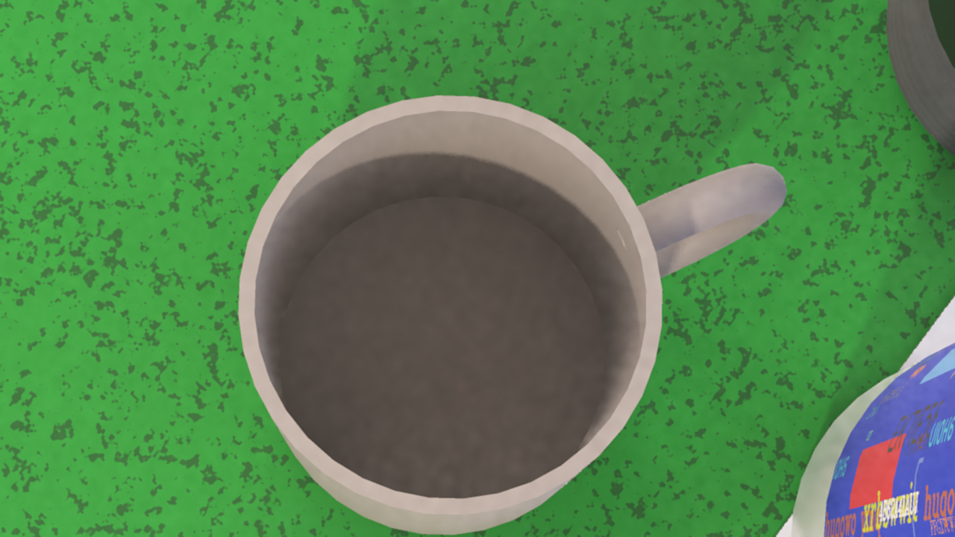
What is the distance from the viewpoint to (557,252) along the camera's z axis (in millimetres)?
503

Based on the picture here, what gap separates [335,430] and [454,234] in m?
0.05

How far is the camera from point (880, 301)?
0.51 metres

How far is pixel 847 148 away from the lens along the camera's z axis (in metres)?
0.51

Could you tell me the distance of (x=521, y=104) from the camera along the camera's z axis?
51.2 cm

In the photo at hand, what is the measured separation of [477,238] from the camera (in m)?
0.50

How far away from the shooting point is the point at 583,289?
502 millimetres

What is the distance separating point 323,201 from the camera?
0.46m

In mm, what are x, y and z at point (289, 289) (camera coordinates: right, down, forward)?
(-42, 5, 489)

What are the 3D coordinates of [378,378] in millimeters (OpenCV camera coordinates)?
(-22, 25, 497)

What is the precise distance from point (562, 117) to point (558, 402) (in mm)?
67

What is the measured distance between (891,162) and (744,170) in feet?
0.29

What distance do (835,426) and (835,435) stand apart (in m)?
0.01

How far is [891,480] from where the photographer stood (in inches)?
15.65

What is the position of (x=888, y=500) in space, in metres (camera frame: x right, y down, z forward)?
(0.075, 0.042, 0.399)

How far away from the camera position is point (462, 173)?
47.7 cm

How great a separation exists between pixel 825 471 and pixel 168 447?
0.481ft

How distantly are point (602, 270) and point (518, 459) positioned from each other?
0.05 m
